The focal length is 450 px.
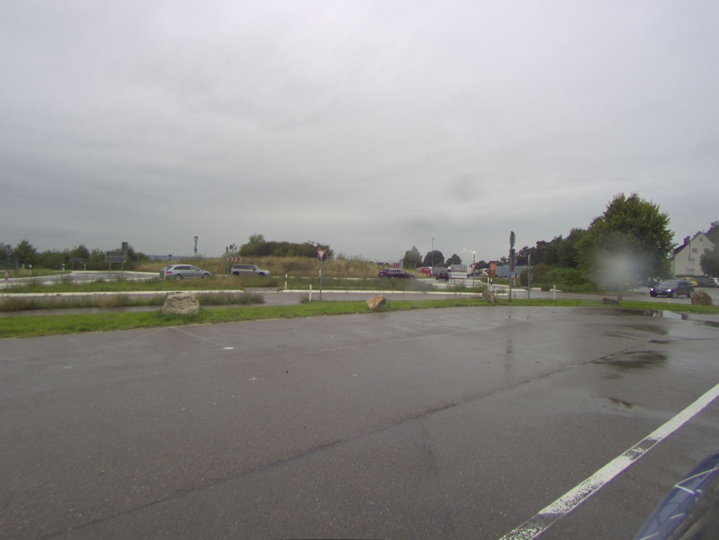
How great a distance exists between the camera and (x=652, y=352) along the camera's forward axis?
329 inches

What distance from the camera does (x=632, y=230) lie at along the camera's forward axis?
23.5m

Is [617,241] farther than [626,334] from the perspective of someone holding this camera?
Yes

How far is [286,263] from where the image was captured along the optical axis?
174 feet

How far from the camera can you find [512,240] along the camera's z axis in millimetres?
18949

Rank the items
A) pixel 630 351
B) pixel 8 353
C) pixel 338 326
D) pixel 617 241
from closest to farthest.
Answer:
pixel 8 353
pixel 630 351
pixel 338 326
pixel 617 241

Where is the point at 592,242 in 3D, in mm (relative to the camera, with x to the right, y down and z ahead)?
(12279, -1388, 24495)

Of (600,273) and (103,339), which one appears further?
(600,273)

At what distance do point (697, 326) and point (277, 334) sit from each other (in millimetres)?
10809

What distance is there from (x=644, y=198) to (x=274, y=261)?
41940mm

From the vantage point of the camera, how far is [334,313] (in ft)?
40.9

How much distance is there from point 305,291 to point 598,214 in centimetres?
1954

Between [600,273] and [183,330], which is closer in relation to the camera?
[183,330]

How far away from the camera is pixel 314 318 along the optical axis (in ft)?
36.2

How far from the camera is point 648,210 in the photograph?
75.7 ft

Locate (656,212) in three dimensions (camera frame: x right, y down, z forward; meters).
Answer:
(14.38, -2.70, 22.71)

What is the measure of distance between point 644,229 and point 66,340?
83.1ft

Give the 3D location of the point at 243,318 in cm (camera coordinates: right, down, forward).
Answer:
(-287, 114, 1078)

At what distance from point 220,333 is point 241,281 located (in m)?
27.8

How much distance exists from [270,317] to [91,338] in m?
4.32

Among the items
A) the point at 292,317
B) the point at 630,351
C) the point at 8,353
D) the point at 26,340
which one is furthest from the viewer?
the point at 292,317

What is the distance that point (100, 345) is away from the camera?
274 inches

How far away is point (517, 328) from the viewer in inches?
420
